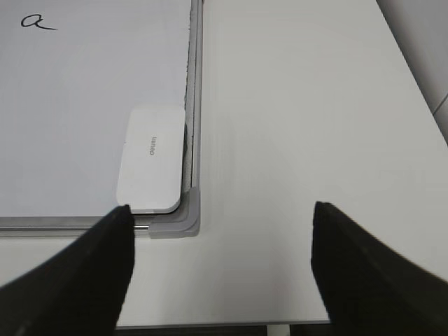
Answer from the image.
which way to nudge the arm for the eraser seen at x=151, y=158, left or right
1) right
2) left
2) left
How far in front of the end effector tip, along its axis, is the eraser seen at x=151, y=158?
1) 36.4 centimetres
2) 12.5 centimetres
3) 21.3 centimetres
3) 21.3 centimetres
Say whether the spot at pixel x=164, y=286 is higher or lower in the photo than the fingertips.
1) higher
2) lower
2) lower
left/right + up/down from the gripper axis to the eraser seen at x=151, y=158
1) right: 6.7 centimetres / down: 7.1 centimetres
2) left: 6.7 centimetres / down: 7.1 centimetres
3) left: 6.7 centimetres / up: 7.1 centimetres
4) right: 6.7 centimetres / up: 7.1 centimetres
2) left: 6.7 centimetres / down: 7.1 centimetres
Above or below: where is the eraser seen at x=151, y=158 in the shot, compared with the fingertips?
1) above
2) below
1) above
